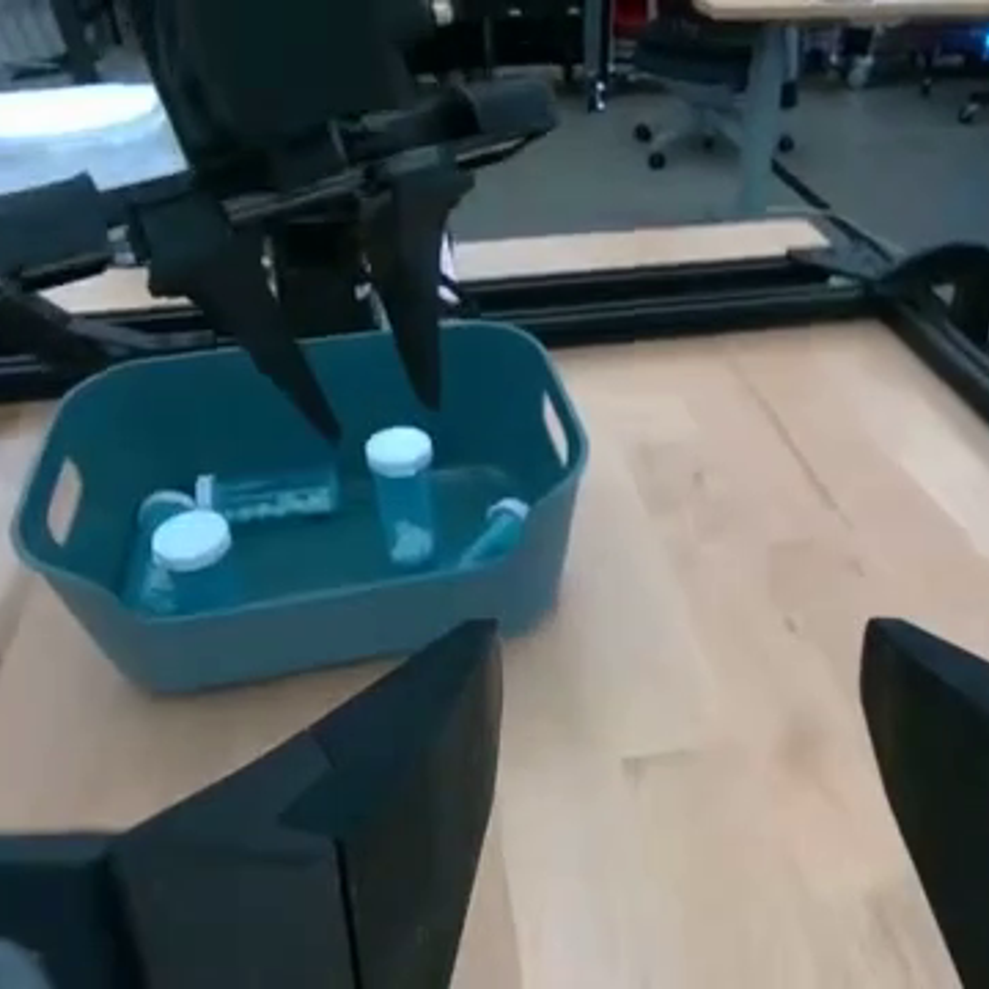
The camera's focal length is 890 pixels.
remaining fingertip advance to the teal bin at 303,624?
The along-axis distance from the fingertips to the teal bin at 303,624 works out to 191 millimeters.

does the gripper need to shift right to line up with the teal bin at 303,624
No.

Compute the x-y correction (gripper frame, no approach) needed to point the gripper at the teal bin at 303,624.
The sideways and vertical offset from the gripper's axis to the teal bin at 303,624 is 117 millimeters left and 101 millimeters down.

